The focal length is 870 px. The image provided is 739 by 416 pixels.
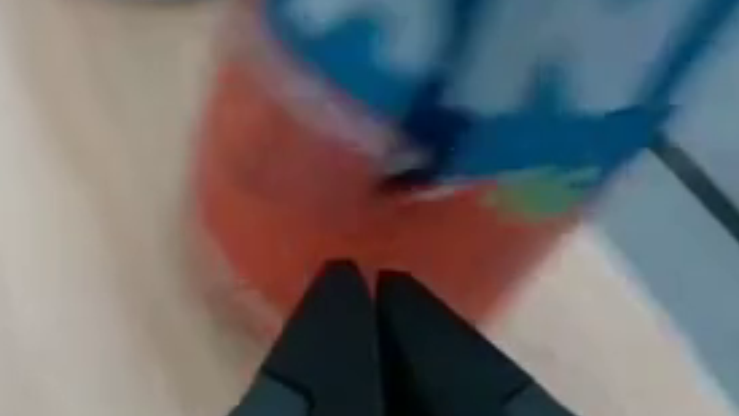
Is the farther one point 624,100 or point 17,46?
point 17,46

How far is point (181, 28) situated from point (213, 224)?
7.0 cm

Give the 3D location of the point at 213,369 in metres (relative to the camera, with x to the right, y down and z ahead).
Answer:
(-0.026, 0.027, 0.144)

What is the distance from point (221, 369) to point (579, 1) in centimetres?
8.5

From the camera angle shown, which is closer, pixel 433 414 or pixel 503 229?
pixel 433 414

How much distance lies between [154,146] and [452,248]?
75mm

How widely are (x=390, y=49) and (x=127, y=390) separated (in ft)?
0.242

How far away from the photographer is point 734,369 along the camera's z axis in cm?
150.4

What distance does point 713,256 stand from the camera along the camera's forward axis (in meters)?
1.657

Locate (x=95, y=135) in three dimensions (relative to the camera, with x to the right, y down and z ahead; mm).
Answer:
(-55, -15, 168)

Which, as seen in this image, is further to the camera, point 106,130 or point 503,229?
point 106,130

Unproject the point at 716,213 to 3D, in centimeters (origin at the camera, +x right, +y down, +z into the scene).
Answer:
(66.2, 0.8, 173.1)

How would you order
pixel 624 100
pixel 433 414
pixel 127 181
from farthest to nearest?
pixel 127 181 → pixel 624 100 → pixel 433 414

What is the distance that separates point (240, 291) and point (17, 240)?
4.2 centimetres

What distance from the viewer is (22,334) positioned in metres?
0.139

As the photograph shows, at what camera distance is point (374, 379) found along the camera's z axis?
0.248 feet

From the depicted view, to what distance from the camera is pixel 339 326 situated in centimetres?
8.5

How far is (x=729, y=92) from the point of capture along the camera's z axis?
1990 mm

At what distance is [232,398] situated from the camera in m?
0.142

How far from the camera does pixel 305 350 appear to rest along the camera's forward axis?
79 mm

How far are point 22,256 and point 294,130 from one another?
6.4cm

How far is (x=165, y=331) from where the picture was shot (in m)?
0.147

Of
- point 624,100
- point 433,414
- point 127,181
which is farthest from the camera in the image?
point 127,181
